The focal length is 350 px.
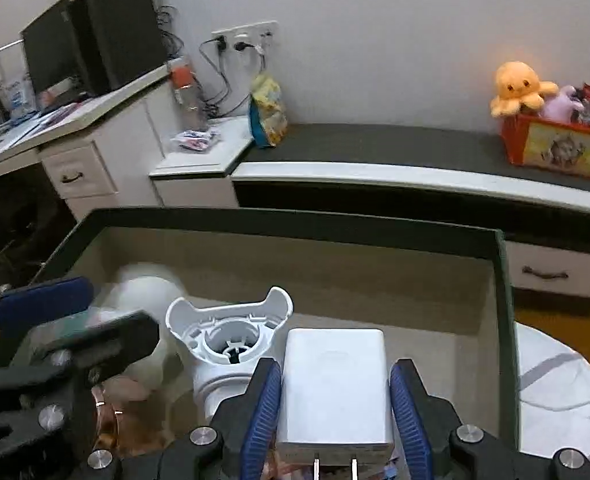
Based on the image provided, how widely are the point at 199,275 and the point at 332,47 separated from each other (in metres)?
0.999

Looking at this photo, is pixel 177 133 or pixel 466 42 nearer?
pixel 466 42

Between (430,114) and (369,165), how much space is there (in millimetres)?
336

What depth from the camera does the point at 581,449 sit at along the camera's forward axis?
0.102 m

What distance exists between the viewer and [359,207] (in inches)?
36.14

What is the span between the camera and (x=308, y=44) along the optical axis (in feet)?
3.297

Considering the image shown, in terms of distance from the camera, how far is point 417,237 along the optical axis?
168mm

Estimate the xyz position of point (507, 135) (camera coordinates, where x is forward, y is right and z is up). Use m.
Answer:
(0.873, 0.607, 0.325)

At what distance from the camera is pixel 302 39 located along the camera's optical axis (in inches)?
39.39

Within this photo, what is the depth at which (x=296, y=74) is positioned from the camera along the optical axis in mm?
1086

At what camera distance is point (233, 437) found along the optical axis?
0.070 m

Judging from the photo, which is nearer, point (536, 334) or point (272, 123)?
point (536, 334)

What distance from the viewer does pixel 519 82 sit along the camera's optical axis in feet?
2.368

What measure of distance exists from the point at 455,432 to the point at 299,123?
1.220 metres

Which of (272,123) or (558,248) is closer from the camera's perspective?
(558,248)

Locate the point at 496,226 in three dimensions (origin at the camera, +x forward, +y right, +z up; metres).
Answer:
(0.814, 0.517, 0.046)

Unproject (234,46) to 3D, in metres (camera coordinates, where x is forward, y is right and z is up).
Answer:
(1.059, -0.218, 0.656)

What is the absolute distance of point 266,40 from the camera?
103.0cm

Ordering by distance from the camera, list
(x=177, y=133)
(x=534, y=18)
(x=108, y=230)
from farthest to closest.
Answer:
(x=177, y=133) → (x=534, y=18) → (x=108, y=230)

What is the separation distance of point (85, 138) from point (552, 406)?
1043mm

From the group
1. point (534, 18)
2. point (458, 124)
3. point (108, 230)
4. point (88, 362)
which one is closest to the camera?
point (88, 362)

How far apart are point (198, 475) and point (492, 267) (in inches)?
6.01

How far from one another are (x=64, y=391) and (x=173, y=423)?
98mm
